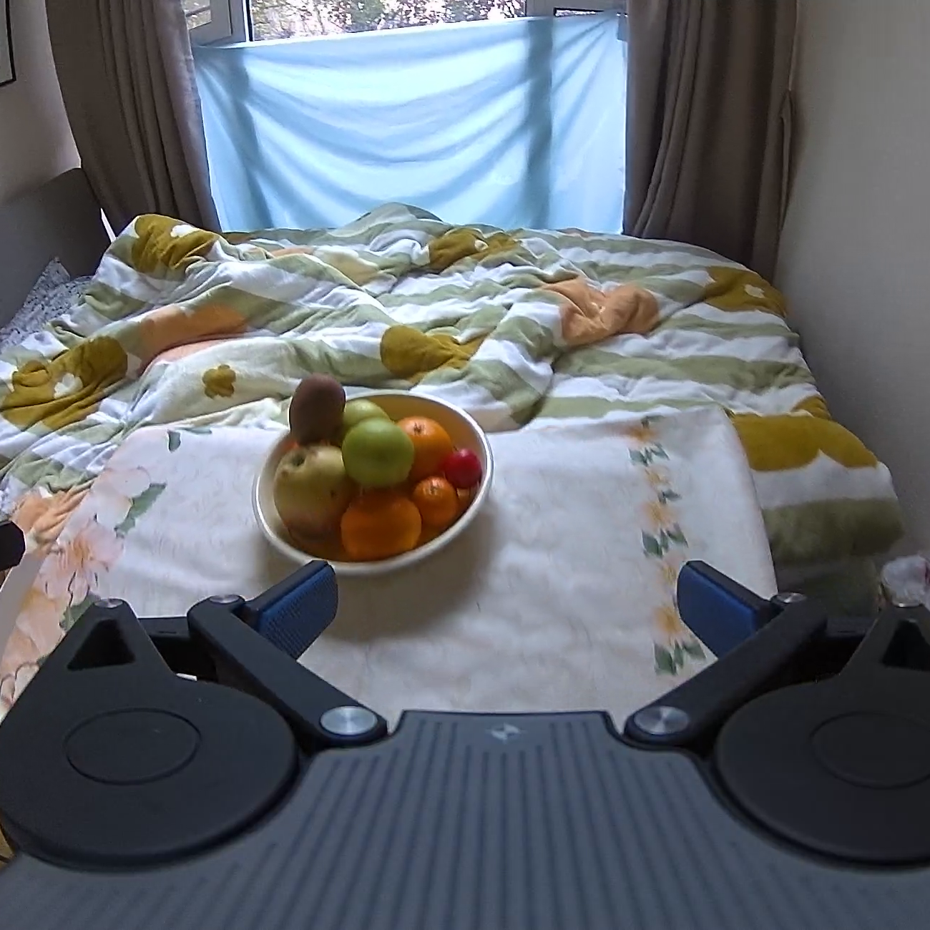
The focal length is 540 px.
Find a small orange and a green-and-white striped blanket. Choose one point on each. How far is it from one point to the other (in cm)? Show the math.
Small orange: pixel (430, 437), depth ≈ 41.0 cm
Green-and-white striped blanket: pixel (195, 328), depth ≈ 90.3 cm
Offset across the image ≈ 58.8 cm
Depth offset = 90.3 - 41.0 = 49.3 cm
Total distance = √(offset across the image² + depth offset²) = √(58.8² + 49.3²) = 76.7 cm
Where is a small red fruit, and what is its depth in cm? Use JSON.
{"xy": [461, 466], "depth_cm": 40.3}
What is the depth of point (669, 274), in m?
1.081
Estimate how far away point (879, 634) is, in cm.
6.8
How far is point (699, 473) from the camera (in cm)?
43.8
